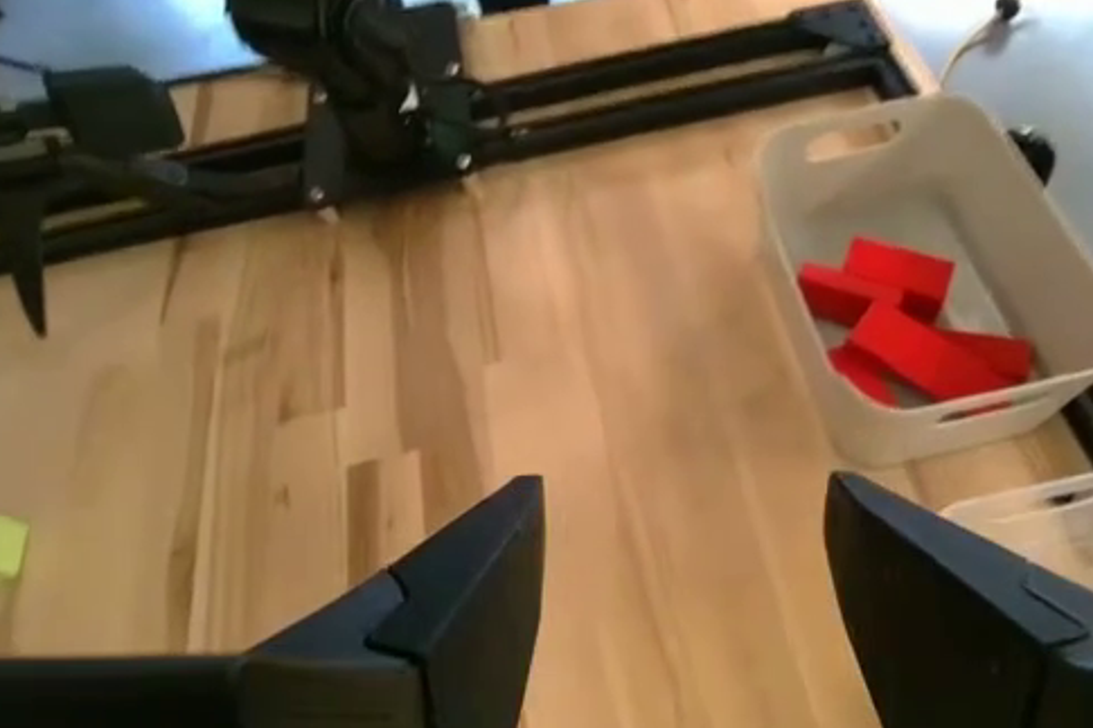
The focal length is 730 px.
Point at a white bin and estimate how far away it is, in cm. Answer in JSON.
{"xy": [934, 192], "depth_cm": 47.2}
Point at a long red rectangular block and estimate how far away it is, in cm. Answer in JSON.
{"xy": [1003, 352], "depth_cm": 40.8}
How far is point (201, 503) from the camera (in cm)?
42.8
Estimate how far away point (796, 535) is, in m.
0.39
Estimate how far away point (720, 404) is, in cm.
43.1
